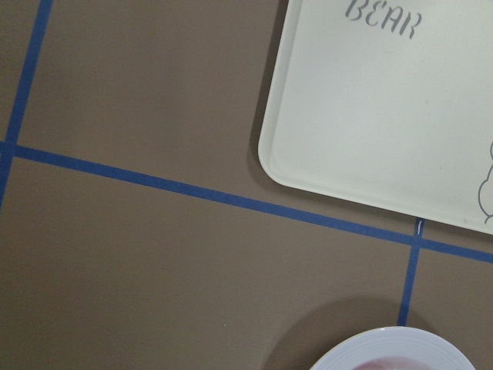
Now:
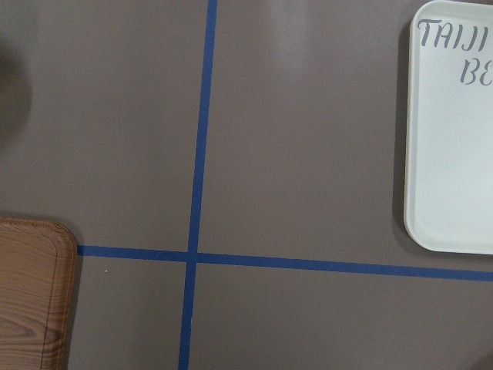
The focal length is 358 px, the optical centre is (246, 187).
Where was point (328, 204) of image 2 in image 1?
[179, 118]
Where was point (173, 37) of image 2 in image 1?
out of view
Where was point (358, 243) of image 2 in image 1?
[206, 165]
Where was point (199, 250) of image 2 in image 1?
[18, 143]
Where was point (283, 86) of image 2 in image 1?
out of view
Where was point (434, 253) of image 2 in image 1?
[284, 188]
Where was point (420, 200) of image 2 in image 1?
[280, 131]
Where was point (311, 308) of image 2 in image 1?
[141, 228]
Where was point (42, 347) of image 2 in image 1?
out of view
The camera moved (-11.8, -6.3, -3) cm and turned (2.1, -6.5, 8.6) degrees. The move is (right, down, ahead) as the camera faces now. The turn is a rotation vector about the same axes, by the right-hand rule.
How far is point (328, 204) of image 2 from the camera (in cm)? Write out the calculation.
In image 1: (179, 118)
Lens distortion: small
Without the rotation = (179, 118) rotated by (-2.1, 6.5, -8.6) degrees = (212, 140)
Parallax in x = 212 − 328 = -116 px
Pixels from centre = 212 − 246 = -34 px
Depth = (focal length × move right − pixels from centre × move ahead) ÷ parallax = (358 × (-11.8) − (-34) × (-3)) ÷ (-116) = (-4224.4 − 102) ÷ (-116) = -4326.4 ÷ (-116) = 37.3 cm
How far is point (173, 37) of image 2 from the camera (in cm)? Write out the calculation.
In image 1: out of view, so can't triangulate
Depth ≈ 37.7 cm
